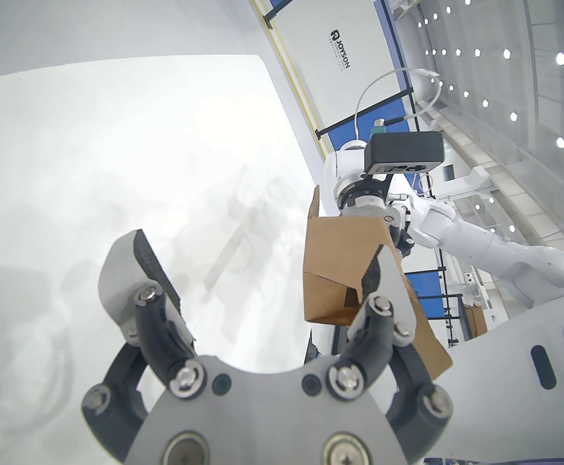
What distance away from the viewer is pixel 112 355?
17.6 centimetres

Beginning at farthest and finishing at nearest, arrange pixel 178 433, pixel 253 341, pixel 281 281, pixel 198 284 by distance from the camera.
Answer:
pixel 281 281
pixel 253 341
pixel 198 284
pixel 178 433

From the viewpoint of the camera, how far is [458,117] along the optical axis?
15.916 ft

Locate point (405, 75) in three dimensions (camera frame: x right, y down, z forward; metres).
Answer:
(1.469, -1.731, 2.150)

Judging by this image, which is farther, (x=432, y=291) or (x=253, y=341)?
(x=432, y=291)

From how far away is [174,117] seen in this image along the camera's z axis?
283mm

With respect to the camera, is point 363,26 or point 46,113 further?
point 363,26

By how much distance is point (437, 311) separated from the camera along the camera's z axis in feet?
9.578

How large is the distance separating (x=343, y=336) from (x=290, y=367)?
6.135 feet

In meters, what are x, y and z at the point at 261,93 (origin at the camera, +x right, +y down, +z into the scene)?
(-0.020, -0.354, 0.514)

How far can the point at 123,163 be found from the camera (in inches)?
8.54

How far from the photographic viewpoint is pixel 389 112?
7.895 feet

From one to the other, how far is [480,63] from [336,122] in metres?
3.961

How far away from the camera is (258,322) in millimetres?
355

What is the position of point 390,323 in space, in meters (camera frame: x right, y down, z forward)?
(0.045, 0.033, 0.077)

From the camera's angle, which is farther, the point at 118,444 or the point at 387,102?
the point at 387,102

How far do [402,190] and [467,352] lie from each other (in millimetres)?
370

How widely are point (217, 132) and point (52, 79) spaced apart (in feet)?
0.706

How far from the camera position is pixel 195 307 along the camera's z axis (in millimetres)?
259

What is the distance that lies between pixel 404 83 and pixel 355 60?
1.961 ft

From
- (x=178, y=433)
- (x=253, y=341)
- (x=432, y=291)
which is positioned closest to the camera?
(x=178, y=433)

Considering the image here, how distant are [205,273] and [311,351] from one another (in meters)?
0.848

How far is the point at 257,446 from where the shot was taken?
0.147 feet
